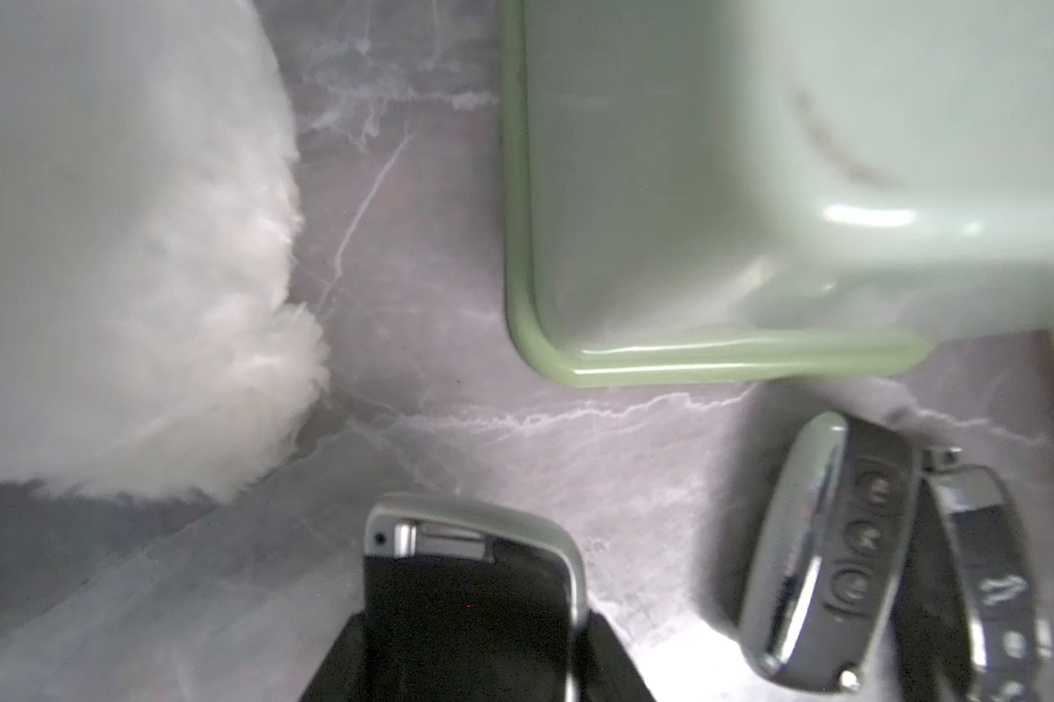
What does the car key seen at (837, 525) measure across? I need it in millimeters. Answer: 34 mm.
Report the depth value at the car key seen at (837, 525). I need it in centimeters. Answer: 11.4 cm.
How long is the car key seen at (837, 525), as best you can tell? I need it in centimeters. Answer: 6.4 cm.
